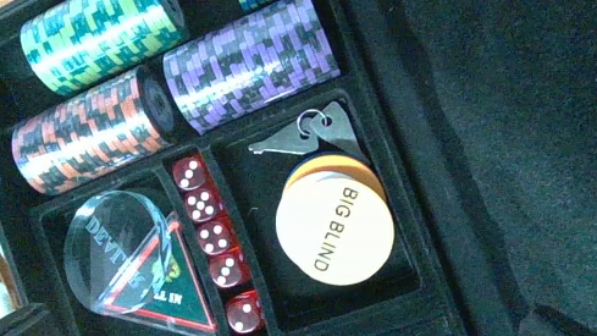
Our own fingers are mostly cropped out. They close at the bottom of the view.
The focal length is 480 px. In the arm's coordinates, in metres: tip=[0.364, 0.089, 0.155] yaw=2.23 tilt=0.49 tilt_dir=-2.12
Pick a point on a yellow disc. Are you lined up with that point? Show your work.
Yellow disc: at (342, 164)
Where the gripper would land: (337, 239)
Error right in the picture ≈ 0.002 m
Error up in the picture ≈ 0.033 m
Picture right, in the arm's axes = (cos(yaw), sin(yaw)) = (cos(2.23), sin(2.23)) = (-0.612, 0.790)
Picture up, in the arm's axes = (-sin(yaw), cos(yaw)) = (-0.790, -0.612)
Move = error right * picture right + error up * picture up = 0.002 * (-0.612, 0.790) + 0.033 * (-0.790, -0.612) = (-0.027, -0.019) m
New position = tip + move = (0.364, 0.089) + (-0.027, -0.019) = (0.337, 0.070) m
Length of the move = sqrt((-0.027)^2 + (-0.019)^2) = 0.033 m
Lined up (within 0.02 m)? 0.033 >= 0.02, so no
